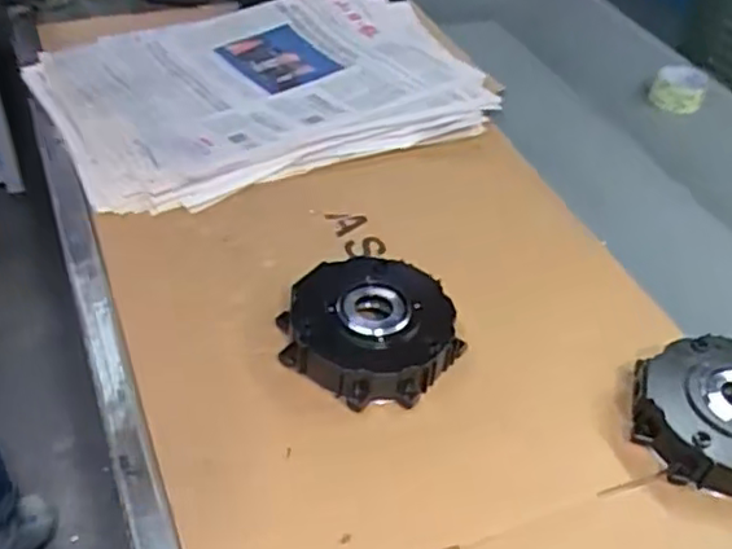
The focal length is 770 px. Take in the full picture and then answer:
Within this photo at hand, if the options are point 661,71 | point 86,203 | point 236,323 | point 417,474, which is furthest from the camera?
point 661,71

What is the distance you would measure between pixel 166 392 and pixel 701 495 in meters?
0.526

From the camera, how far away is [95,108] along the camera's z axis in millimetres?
1056

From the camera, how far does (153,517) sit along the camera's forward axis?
661mm

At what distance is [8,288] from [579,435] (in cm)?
151.9

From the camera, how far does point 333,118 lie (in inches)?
44.10

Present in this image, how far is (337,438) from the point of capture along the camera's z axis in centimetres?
73.8

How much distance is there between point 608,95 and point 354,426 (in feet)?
2.742

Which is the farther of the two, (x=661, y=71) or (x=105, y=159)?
(x=661, y=71)

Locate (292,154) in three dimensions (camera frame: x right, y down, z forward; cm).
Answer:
(-10.1, -16.2, 106.1)

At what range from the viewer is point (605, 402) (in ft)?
2.621

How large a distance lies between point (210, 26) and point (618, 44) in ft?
2.174

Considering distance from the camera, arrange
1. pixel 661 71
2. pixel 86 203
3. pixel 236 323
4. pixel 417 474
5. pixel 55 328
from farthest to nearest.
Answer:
pixel 55 328, pixel 661 71, pixel 86 203, pixel 236 323, pixel 417 474

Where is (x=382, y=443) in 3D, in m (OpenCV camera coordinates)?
(0.016, 0.163, 0.732)

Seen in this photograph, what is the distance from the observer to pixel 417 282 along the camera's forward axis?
2.731 ft

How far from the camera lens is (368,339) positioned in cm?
76.7

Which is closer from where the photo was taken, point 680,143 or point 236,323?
point 236,323

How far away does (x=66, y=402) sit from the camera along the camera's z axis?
178.5cm

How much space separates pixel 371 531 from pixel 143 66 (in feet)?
2.562

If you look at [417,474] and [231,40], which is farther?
[231,40]

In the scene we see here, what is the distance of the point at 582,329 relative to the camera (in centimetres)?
86.6

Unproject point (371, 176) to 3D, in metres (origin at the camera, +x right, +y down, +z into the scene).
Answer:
(0.007, -0.129, 1.040)

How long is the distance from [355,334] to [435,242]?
0.189m
